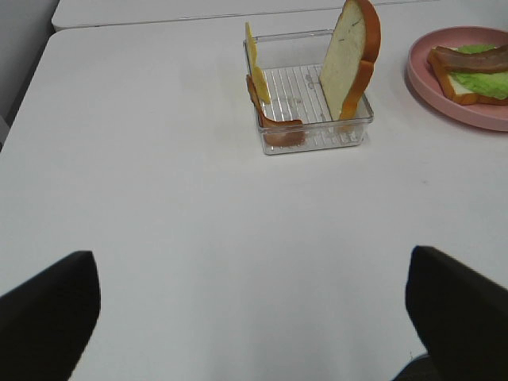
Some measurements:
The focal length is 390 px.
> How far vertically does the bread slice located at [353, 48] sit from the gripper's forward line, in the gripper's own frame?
1.8 inches up
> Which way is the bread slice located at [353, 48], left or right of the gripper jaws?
Right
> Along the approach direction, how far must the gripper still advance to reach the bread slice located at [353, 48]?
14.4 inches
